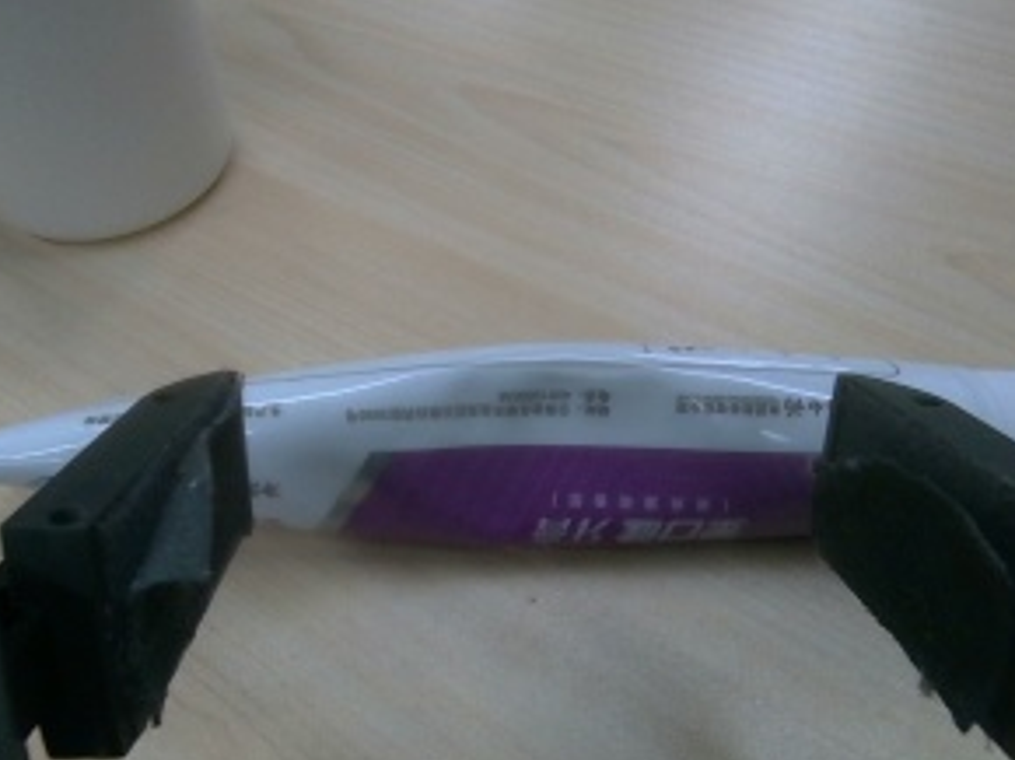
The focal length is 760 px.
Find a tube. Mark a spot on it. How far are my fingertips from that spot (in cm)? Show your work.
Where the fingertips would meet: at (521, 404), depth ≈ 11.2 cm
Tube: at (561, 450), depth ≈ 13.2 cm
Forward = object depth − fingertip depth = 13.2 − 11.2 = 2.0 cm
Right of the fingertips ≈ 0.9 cm
Down from the fingertips ≈ 0.9 cm
Total distance = √(forward² + right² + down²) = √(2.0² + 0.9² + 0.9²) = 2.4 cm
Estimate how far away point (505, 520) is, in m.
0.134
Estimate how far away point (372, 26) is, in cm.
26.8
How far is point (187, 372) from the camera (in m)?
0.176
